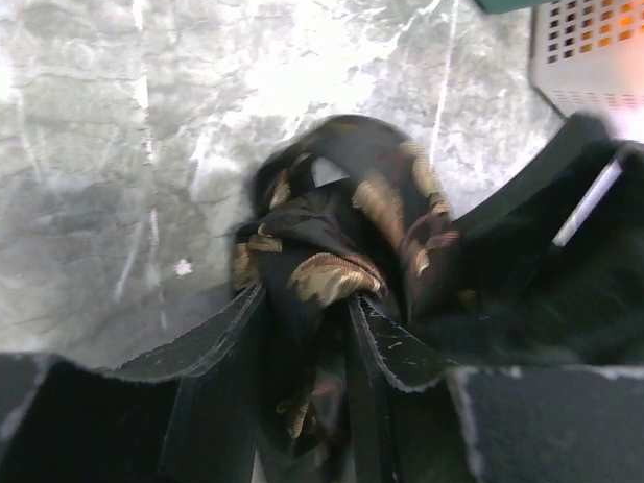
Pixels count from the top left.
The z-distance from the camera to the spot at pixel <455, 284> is fifteen centimetres.
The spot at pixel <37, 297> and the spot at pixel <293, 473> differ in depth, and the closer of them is the spot at pixel <37, 297>.
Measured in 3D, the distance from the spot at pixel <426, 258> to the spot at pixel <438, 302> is two centimetres.
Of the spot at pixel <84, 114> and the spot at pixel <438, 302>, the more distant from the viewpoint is the spot at pixel <438, 302>.
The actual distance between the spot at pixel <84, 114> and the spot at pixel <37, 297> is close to five centimetres.
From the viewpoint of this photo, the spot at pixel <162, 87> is thirteen centimetres away.
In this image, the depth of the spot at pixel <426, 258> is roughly thirteen centimetres.
